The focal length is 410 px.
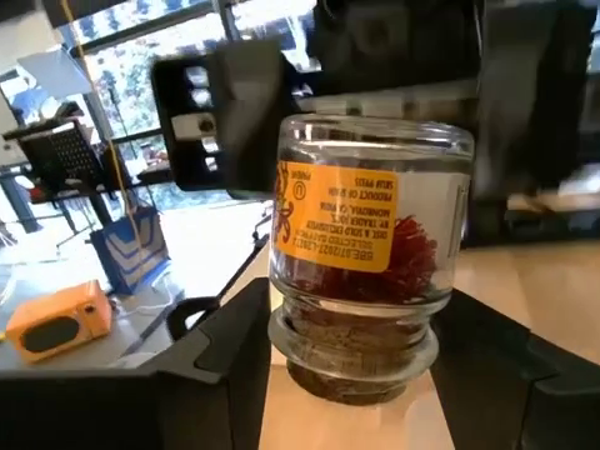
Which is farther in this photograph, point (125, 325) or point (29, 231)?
point (29, 231)

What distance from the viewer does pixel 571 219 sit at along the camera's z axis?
548mm

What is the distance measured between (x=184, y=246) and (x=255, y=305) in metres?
3.344

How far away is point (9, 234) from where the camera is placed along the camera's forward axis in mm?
4183

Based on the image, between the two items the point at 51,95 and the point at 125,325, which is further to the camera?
the point at 51,95

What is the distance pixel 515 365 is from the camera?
0.063m

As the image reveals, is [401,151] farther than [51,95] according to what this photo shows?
No

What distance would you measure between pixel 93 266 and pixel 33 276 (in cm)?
61.6

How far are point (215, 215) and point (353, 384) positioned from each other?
12.093 ft

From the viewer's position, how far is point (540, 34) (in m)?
0.112

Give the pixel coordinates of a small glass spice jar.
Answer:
(369, 243)

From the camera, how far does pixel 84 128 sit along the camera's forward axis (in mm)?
2096

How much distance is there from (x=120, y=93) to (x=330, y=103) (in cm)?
370.5

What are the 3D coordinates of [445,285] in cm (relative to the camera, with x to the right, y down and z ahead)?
(2.9, 1.2, 8.1)

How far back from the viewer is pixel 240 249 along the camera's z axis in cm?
303.7

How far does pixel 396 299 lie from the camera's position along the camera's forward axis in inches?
3.01

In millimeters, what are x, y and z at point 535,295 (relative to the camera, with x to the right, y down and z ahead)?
(268, 80, 456)

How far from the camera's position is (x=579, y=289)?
44.7cm
